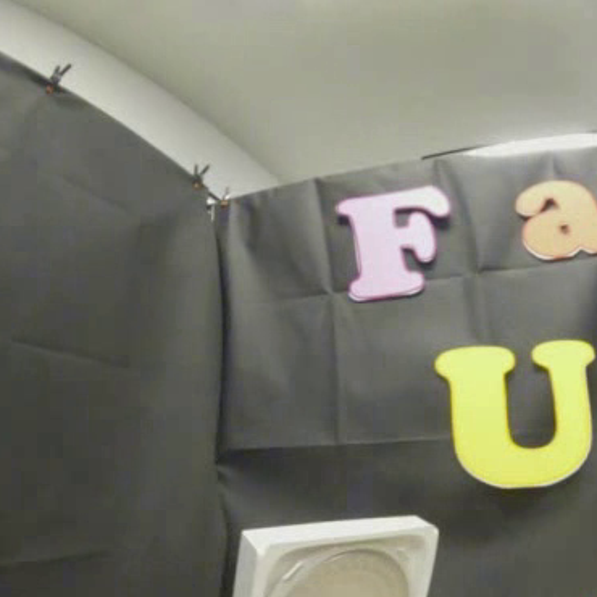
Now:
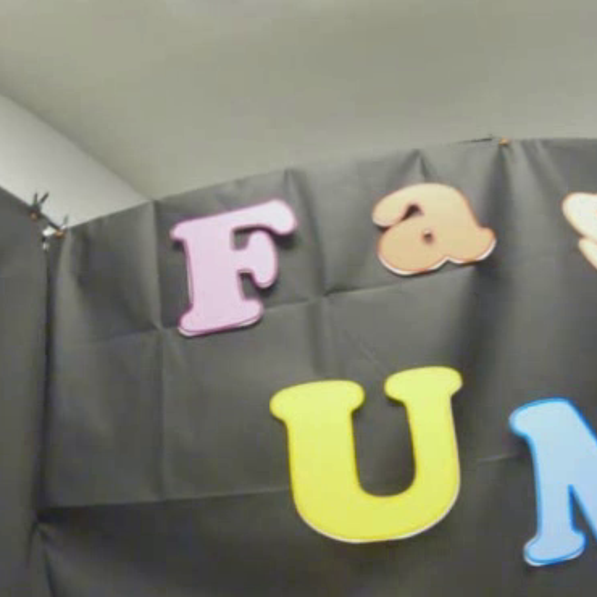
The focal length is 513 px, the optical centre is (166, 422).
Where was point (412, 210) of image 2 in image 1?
[549, 203]
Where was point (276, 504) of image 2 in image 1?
[438, 452]
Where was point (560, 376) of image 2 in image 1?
out of view
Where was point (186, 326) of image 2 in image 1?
[355, 292]
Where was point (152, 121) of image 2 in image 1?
[280, 98]
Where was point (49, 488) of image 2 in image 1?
[230, 432]
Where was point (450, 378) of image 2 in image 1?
[586, 351]
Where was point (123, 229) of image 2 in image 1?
[289, 203]
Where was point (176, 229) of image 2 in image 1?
[341, 206]
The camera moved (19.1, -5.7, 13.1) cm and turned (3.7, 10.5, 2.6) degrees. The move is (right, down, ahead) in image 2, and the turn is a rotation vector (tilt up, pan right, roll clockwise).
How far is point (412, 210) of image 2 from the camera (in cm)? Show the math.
In image 1: (549, 203)
Lens distortion: too large to triangulate
Depth by eye: about 98.5 cm
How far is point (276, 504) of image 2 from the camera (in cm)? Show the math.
In image 1: (438, 452)
Lens distortion: too large to triangulate
Depth by eye: about 93.3 cm
